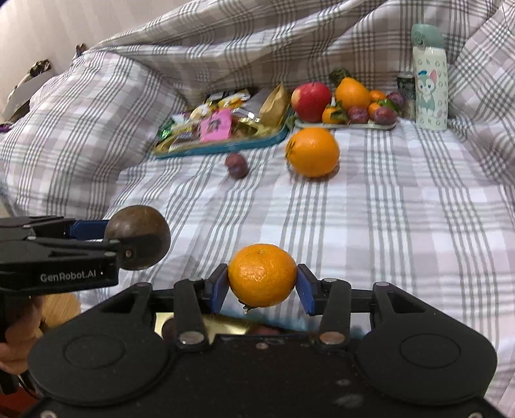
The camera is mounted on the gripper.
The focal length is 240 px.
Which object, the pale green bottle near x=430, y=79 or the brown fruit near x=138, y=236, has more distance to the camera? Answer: the pale green bottle
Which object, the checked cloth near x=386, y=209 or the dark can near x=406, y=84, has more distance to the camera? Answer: the dark can
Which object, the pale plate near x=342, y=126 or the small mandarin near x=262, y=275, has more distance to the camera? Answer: the pale plate
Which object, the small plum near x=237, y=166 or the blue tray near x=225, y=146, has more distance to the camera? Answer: the blue tray
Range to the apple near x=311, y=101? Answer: 39.1 cm
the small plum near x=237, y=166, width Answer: 3.2 cm
